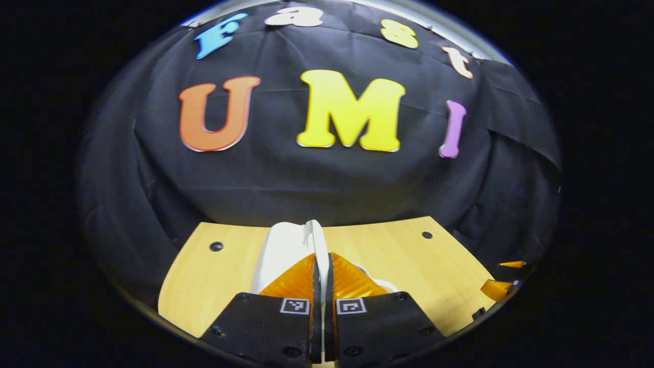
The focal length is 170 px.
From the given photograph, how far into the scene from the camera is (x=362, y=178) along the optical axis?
21.83 inches

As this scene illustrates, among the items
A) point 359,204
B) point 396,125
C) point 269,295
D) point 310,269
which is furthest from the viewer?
point 359,204

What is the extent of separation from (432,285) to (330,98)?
29.39 inches

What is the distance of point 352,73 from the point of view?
40.0 centimetres

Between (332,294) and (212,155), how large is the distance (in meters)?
0.566

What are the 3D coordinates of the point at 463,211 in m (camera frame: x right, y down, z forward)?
(0.883, 0.188, 0.754)

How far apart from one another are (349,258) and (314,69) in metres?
0.702

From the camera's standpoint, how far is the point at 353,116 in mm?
463

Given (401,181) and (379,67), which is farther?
(401,181)

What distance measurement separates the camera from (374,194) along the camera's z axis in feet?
1.945

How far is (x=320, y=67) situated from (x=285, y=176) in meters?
0.426

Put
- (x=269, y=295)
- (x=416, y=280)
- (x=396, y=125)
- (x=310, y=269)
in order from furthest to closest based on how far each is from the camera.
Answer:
(x=396, y=125)
(x=416, y=280)
(x=310, y=269)
(x=269, y=295)

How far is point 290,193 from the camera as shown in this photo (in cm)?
54.3

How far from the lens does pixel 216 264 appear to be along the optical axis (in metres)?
0.362

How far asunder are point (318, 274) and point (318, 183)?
447 mm

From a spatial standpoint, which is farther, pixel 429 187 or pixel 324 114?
pixel 429 187

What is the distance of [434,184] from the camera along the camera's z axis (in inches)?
24.27

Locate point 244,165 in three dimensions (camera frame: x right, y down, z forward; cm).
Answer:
(-26.9, -7.4, 47.9)

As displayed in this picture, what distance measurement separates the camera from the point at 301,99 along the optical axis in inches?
16.66

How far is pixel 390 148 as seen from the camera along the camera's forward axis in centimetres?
52.4

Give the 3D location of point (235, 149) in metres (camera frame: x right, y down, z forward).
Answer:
(-0.295, -0.133, 0.453)

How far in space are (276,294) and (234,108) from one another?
546mm
